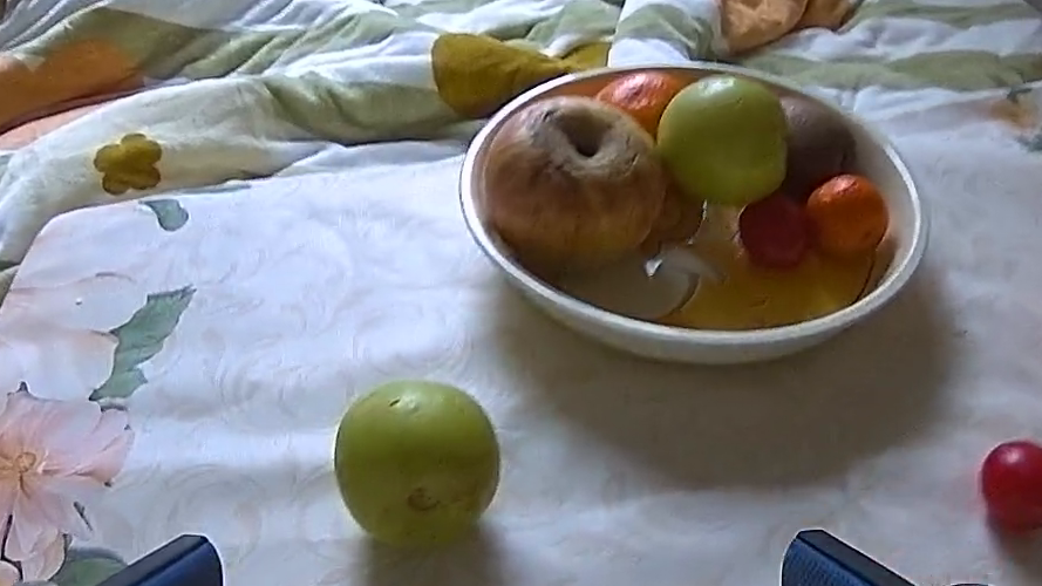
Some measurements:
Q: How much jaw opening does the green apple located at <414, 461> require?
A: Roughly 4.9 cm.
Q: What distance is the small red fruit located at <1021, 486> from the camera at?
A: Roughly 24.7 cm.
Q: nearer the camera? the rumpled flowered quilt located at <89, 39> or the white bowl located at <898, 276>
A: The white bowl.
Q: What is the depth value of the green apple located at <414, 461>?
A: Roughly 24.9 cm.
